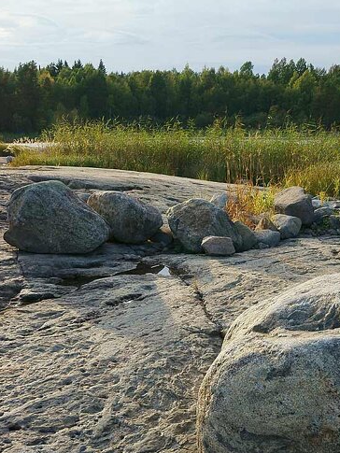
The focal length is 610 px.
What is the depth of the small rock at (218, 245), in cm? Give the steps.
Opposite edges: (201, 246), (234, 246)
Actual size ≈ 26.8 cm
Apparent size = 234 - 201 = 33 px
Depth = focal length * actual size / apparent size = 610 * 26.8 / 33 = 495.4 cm
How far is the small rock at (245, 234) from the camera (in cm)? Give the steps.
Opposite edges: (239, 221), (243, 251)
Actual size ≈ 26.1 cm
Apparent size = sqrt((243 - 239)^2 + (251 - 221)^2) = 30 px
Depth = focal length * actual size / apparent size = 610 * 26.1 / 30 = 530.7 cm
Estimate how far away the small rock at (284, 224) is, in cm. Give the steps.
Opposite edges: (270, 221), (301, 221)
Actual size ≈ 28.1 cm
Apparent size = 301 - 270 = 31 px
Depth = focal length * actual size / apparent size = 610 * 28.1 / 31 = 552.9 cm
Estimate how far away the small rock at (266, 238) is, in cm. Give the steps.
Opposite edges: (254, 237), (280, 237)
Actual size ≈ 22.4 cm
Apparent size = 280 - 254 = 26 px
Depth = focal length * actual size / apparent size = 610 * 22.4 / 26 = 525.5 cm
